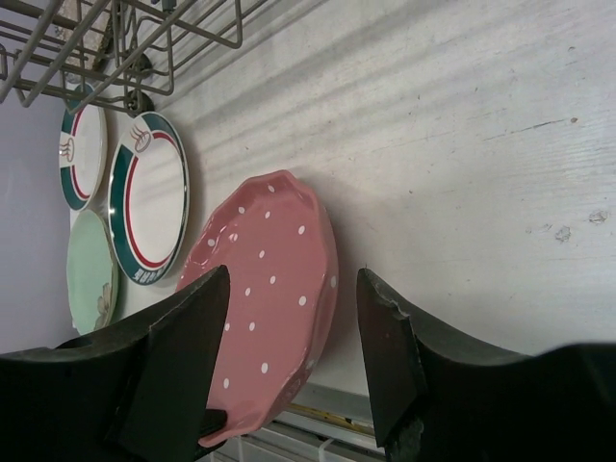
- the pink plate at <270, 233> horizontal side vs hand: left
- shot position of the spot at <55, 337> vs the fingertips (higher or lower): lower
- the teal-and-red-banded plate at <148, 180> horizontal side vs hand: left
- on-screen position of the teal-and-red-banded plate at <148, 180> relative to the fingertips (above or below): above
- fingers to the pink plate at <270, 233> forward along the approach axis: 10.1cm
